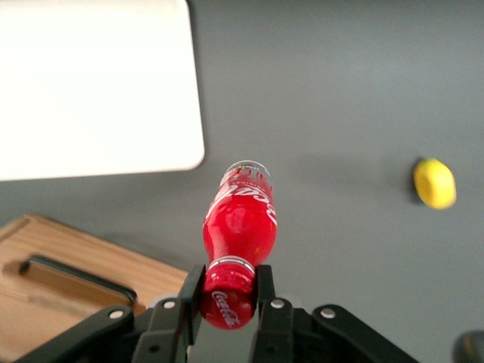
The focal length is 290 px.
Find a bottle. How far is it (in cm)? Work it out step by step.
Position in the image: (240, 223)
Edge pixels: (204, 243), (272, 246)
Apparent size = sqrt((272 - 204)^2 + (246 - 243)^2) = 68 px
True size ≈ 4.4 cm
Depth = focal length * true size / apparent size = 290 * 4.4 / 68 = 18.8 cm
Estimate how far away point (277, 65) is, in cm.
43.8
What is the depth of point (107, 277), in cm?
46.9
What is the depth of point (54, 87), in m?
0.44
